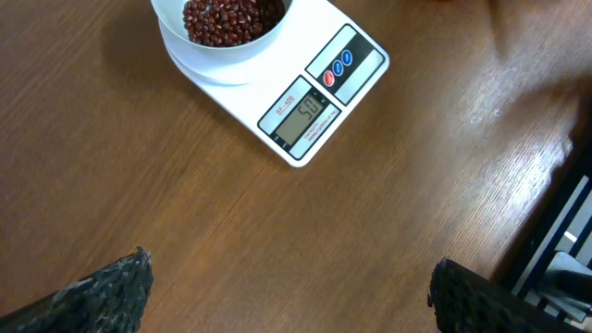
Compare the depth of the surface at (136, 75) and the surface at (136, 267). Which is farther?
the surface at (136, 75)
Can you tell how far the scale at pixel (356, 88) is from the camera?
0.304 metres
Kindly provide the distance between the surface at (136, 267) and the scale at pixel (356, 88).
0.266 metres
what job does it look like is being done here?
It looks like beans are being weighed in a bowl on a digital scale.
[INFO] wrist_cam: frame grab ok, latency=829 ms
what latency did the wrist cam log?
The wrist cam logged a latency of 829 ms.
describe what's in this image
A white bowl of dark red beans sits on a white digital kitchen scale on a brown wooden surface, with dark gripper fingers at the lower corners.
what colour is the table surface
Brown
